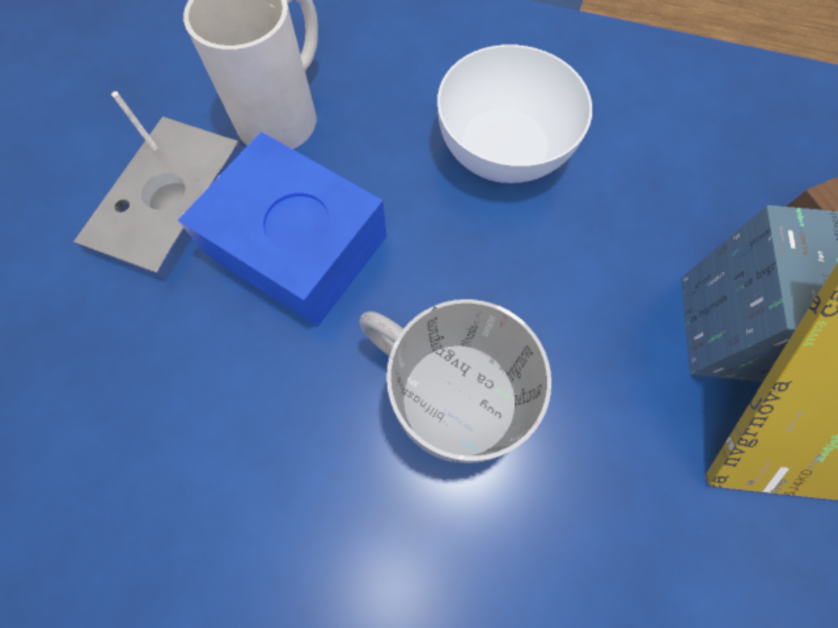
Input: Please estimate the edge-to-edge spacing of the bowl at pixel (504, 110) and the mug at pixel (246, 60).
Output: 10 centimeters
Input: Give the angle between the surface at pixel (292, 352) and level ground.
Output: 0 deg
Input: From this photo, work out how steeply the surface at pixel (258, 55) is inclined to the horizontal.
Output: 90 deg
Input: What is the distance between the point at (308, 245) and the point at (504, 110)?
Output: 21 centimeters
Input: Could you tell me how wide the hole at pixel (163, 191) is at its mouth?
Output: 3 centimeters
